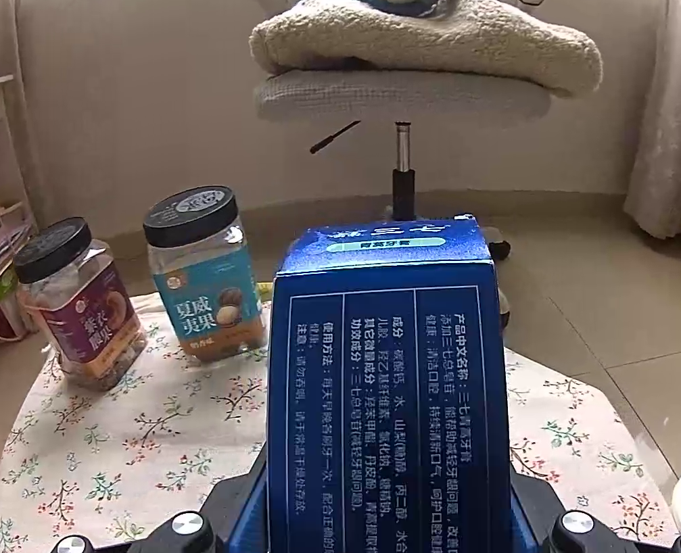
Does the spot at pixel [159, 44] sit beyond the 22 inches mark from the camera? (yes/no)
yes
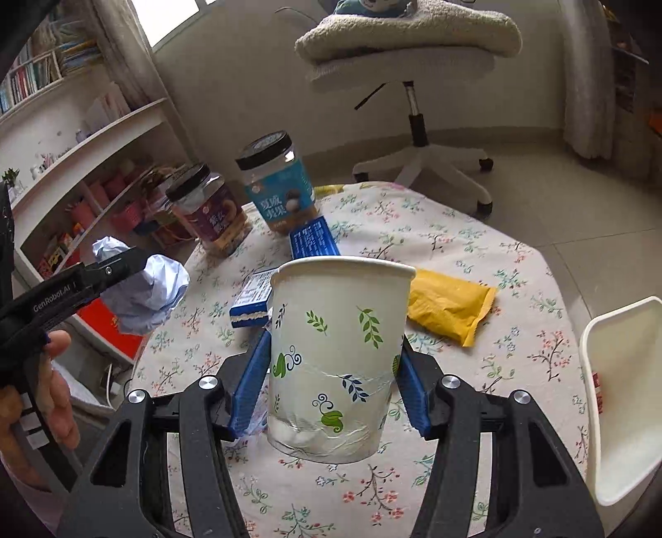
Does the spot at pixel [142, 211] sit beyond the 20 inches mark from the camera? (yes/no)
yes
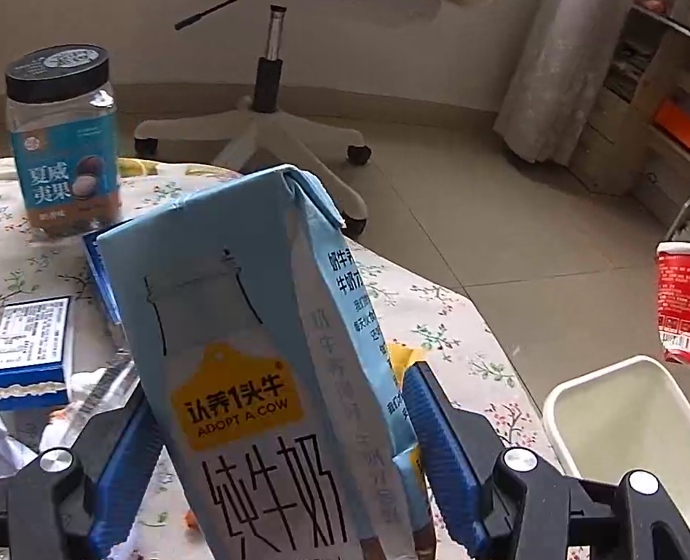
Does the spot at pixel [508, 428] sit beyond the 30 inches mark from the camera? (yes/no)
no
